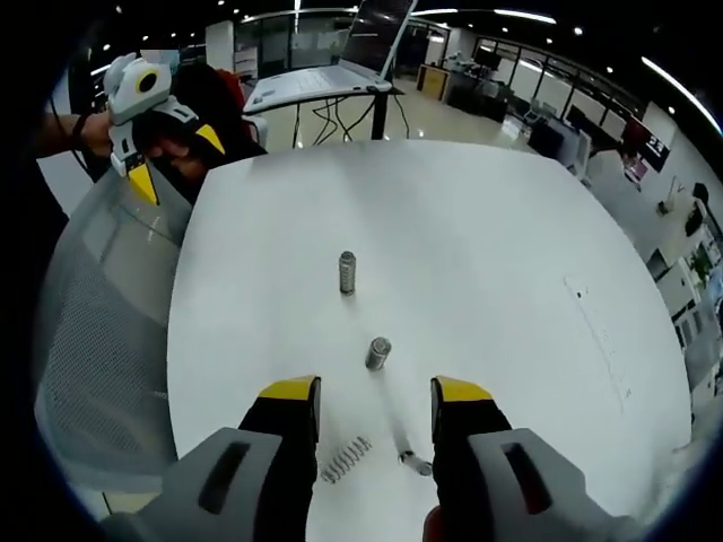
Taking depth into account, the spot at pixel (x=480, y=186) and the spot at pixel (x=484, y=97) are 4861 millimeters apart.
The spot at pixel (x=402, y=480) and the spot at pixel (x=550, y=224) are 508 millimeters apart.
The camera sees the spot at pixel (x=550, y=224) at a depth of 386 millimeters.
